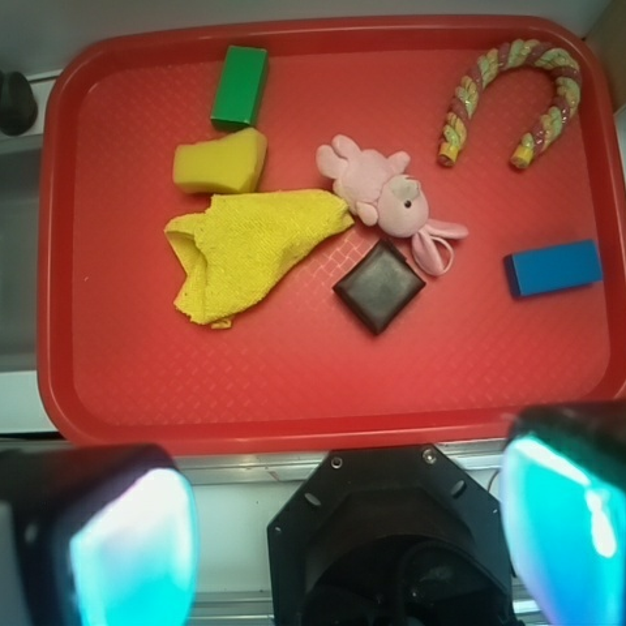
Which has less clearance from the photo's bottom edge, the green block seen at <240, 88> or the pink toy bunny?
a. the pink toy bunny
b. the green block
a. the pink toy bunny
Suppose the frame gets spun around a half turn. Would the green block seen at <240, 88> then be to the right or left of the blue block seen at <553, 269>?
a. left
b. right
b. right
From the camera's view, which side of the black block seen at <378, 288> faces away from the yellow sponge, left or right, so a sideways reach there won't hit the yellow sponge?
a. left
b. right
b. right
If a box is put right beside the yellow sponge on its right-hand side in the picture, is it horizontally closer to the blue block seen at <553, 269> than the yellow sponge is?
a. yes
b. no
a. yes
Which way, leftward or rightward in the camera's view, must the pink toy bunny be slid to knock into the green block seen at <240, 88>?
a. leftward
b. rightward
a. leftward
